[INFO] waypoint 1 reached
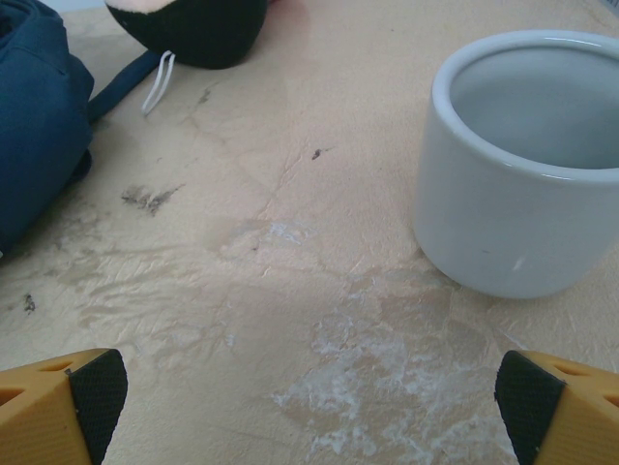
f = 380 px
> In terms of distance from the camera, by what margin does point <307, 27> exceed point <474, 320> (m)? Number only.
0.154
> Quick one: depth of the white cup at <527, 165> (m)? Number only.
0.100
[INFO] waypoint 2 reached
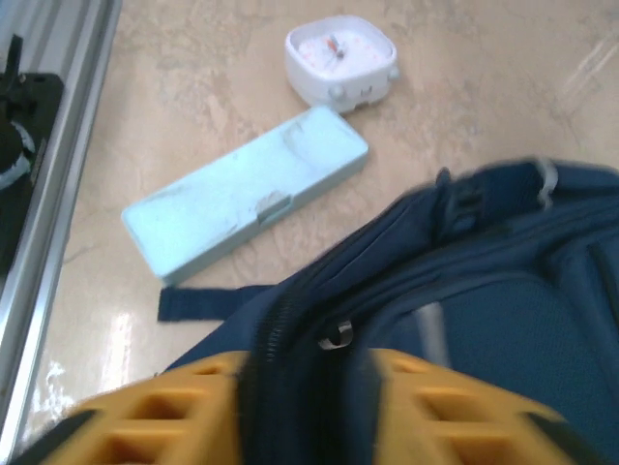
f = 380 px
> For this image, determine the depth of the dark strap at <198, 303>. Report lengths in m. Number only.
0.273
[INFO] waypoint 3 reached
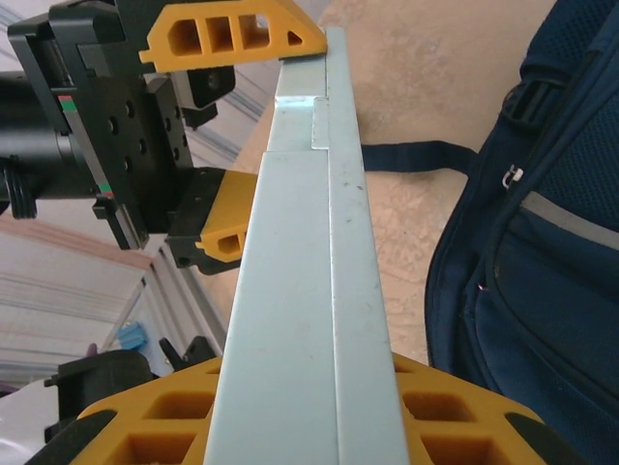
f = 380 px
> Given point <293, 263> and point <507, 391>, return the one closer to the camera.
point <293, 263>
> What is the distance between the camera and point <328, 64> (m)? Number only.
0.136
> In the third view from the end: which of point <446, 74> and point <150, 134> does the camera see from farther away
point <150, 134>
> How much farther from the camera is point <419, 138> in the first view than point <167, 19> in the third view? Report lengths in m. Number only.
0.099
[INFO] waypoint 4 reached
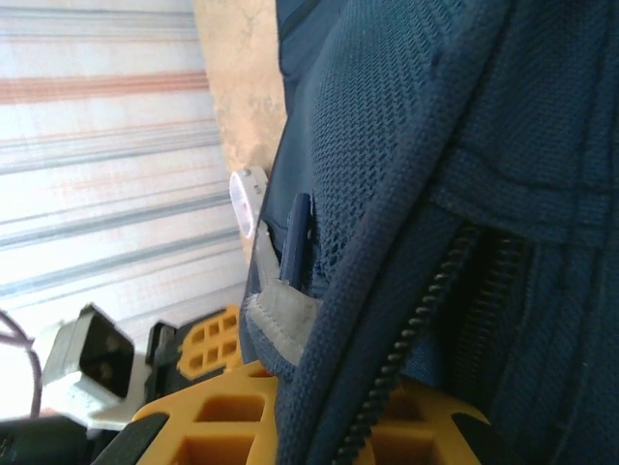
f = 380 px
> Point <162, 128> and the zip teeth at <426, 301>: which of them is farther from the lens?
point <162, 128>
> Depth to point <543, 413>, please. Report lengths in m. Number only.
0.068
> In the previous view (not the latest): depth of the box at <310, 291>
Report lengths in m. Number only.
0.068
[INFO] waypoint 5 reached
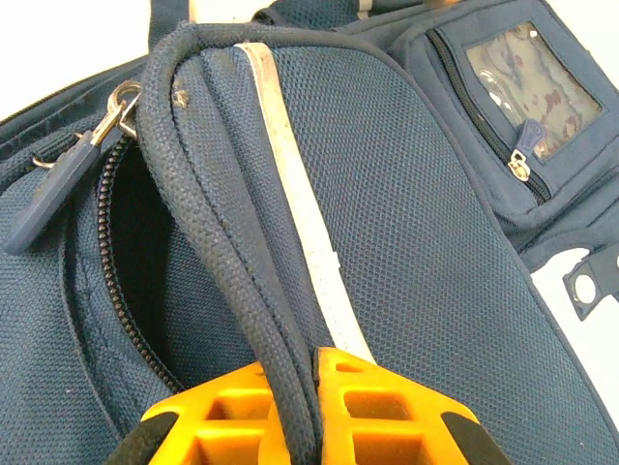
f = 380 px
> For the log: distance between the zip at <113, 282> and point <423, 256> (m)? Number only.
0.093
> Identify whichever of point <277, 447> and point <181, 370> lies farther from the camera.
point <181, 370>
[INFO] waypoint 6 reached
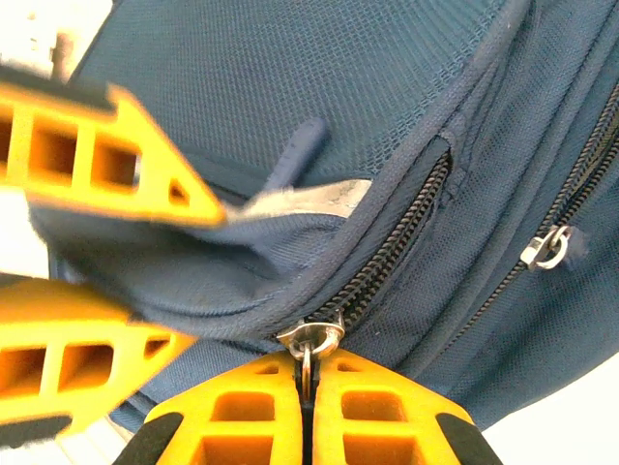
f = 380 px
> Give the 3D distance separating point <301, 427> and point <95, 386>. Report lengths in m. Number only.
0.051
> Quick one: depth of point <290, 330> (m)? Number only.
0.082
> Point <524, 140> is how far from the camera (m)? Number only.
0.108
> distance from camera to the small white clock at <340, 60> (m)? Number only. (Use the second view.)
0.336
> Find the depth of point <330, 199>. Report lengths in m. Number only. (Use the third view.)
0.085
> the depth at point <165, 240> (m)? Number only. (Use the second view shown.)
0.268
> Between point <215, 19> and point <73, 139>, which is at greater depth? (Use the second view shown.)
point <215, 19>
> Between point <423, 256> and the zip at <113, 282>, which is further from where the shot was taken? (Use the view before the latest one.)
point <423, 256>
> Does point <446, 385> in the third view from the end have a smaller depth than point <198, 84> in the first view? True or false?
True
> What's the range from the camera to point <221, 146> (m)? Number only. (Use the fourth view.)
0.739
